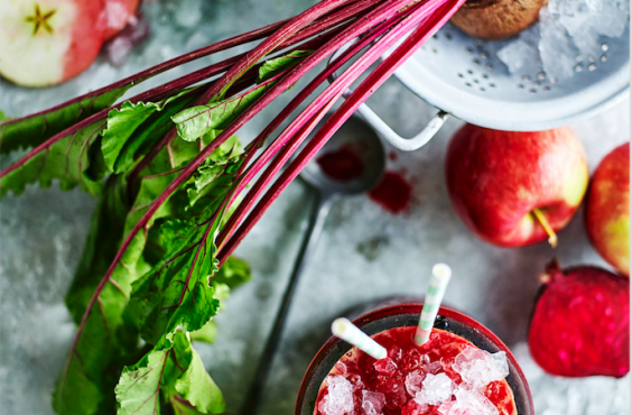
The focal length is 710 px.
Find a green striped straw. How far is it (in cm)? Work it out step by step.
Location: (433, 302)
Endpoints: (419, 344), (444, 264)
Span in pixels = sqrt((444 - 419)^2 + (344 - 264)^2) = 84 px
Physical span ≈ 3.3 cm
Depth = focal length * physical span / span in pixels = 710 * 3.3 / 84 = 27.9 cm
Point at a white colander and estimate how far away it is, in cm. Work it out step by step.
Location: (503, 92)
Endpoints: (358, 110), (629, 81)
Span in pixels = sqrt((629 - 358)^2 + (110 - 81)^2) = 273 px
Physical span ≈ 13.6 cm
Depth = focal length * physical span / span in pixels = 710 * 13.6 / 273 = 35.4 cm
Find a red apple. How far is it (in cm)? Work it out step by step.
Location: (516, 182)
Endpoints: (446, 180), (586, 185)
Span in pixels = sqrt((586 - 446)^2 + (185 - 180)^2) = 140 px
Physical span ≈ 7.7 cm
Depth = focal length * physical span / span in pixels = 710 * 7.7 / 140 = 39.0 cm
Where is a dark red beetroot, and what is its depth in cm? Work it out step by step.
Location: (582, 323)
Endpoints: (578, 267), (584, 376)
Span in pixels = sqrt((584 - 578)^2 + (376 - 267)^2) = 109 px
Physical span ≈ 6.3 cm
Depth = focal length * physical span / span in pixels = 710 * 6.3 / 109 = 41.0 cm
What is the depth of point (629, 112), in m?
0.422
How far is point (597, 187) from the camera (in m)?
0.406
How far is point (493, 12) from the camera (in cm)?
35.9
